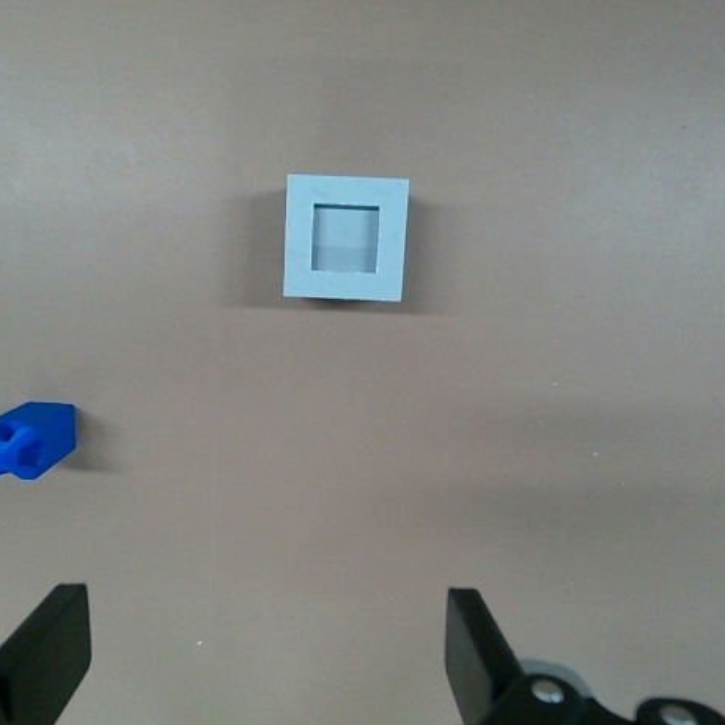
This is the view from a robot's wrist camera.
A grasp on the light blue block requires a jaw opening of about 8.8 cm.
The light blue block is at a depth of 46.5 cm.
